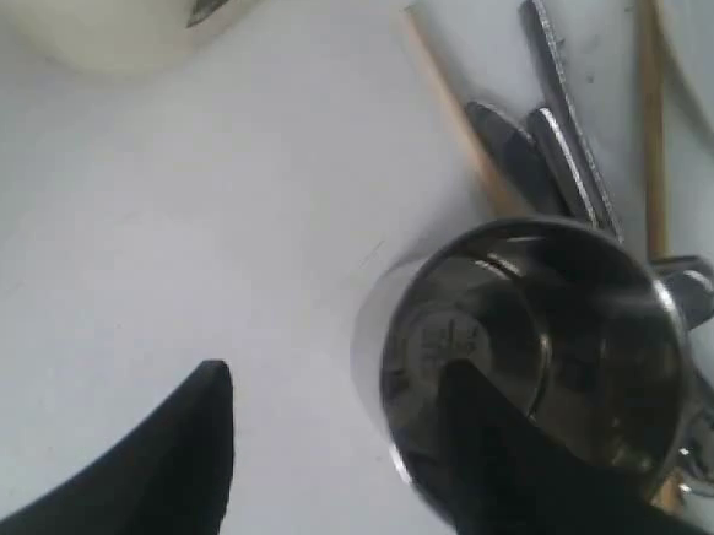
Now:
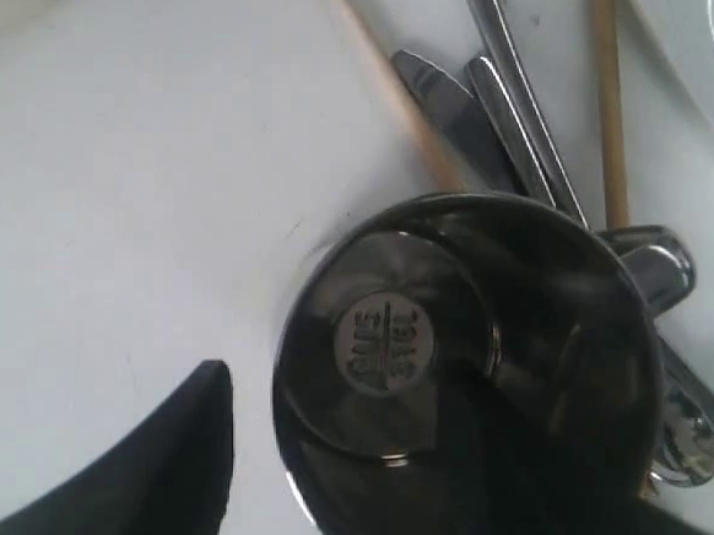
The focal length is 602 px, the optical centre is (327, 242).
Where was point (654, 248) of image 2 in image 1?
[688, 273]
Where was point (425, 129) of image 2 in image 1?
[489, 166]
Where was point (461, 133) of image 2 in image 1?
[521, 171]
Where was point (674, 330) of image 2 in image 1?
[705, 357]
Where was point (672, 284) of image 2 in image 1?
[702, 305]
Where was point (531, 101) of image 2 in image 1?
[584, 148]
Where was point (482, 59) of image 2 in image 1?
[542, 111]
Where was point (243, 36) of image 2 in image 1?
[340, 81]
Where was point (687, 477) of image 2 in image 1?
[712, 488]
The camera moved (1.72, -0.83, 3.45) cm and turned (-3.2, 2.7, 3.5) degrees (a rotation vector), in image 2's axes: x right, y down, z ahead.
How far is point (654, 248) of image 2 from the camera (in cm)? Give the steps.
Same point in image 1: (688, 273)
Lens distortion: small
Corrected for the turn = (688, 273) rotated by (3.2, -2.7, -3.5) degrees = (651, 218)
Shift in y = 218 - 248 = -30 px
Pixels from centre = 218 - 242 = -24 px
Depth = (focal length × move down - pixels from centre × move ahead) / shift = (602 × (-0.83) - (-24) × 3.45) / (-30) = (-499.66 - (-82.8)) / (-30) = -416.86 / (-30) = 13.9 cm
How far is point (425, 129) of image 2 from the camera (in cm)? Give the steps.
Same point in image 1: (489, 166)
Lens distortion: small
Corrected for the turn = (489, 166) rotated by (3.2, -2.7, -3.5) degrees = (454, 124)
Shift in x = 454 - 425 = 29 px
Pixels from centre = 454 - 327 = 127 px
Depth = (focal length × move right - pixels from centre × move ahead) / shift = (602 × 1.72 - 127 × 3.45) / 29 = (1035.44 - 438.15) / 29 = 597.29 / 29 = 20.6 cm
